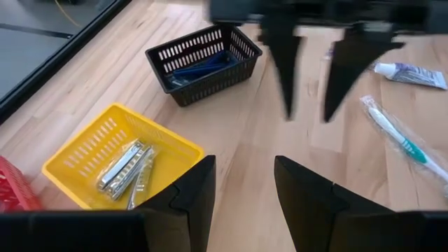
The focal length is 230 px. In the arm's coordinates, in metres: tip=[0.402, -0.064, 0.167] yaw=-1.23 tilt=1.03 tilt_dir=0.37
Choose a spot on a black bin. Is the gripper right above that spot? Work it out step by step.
Black bin: pixel (203, 63)
Going straight down, the gripper lands at: (242, 246)
Error right in the picture ~ -0.058 m
Error up in the picture ~ 0.293 m
Picture right, in the arm's axes = (cos(yaw), sin(yaw)) = (cos(-1.23), sin(-1.23)) = (0.334, -0.942)
Picture up, in the arm's axes = (-sin(yaw), cos(yaw)) = (0.942, 0.334)
Move = error right * picture right + error up * picture up = -0.058 * (0.334, -0.942) + 0.293 * (0.942, 0.334) = (0.257, 0.152) m
Goal = tip + move = (0.402, -0.064) + (0.257, 0.152) = (0.659, 0.088) m
Length of the move = sqrt(0.257**2 + 0.152**2) = 0.299 m
Lined up (within 0.02 m)? 0.299 >= 0.02, so no
